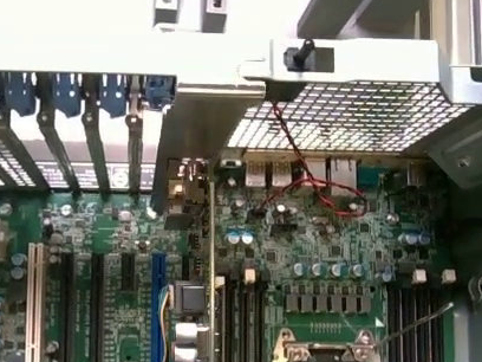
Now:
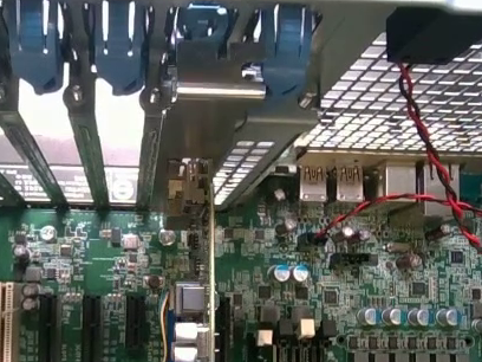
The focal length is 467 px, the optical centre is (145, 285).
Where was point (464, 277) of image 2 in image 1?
[370, 242]
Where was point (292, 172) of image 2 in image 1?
[238, 165]
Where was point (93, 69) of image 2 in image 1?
[98, 103]
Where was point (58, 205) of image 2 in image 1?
[74, 190]
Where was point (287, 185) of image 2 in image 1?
[237, 174]
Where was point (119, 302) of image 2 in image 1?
[117, 259]
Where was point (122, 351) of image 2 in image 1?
[119, 294]
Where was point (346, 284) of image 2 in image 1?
[282, 247]
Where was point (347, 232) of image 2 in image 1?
[280, 208]
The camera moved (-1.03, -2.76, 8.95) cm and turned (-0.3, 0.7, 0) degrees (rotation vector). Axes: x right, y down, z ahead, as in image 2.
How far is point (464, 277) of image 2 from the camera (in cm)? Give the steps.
In image 1: (370, 242)
Lens distortion: too large to triangulate
Depth by eye ≈ 23.5 cm
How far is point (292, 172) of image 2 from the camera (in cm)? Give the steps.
In image 1: (238, 165)
Lens distortion: small
With the camera's turn undone = (238, 165) rotated by (0.3, -0.7, 0) degrees = (232, 163)
Disparity in x = 232 - 292 = -60 px
Pixels from centre = 232 - 145 = 87 px
Depth = (focal length × move right - pixels from centre × move ahead) / disparity = (467 × (-1.03) - 87 × 8.95) / (-60) = (-481.01 - 778.65) / (-60) = -1259.66 / (-60) = 21.0 cm
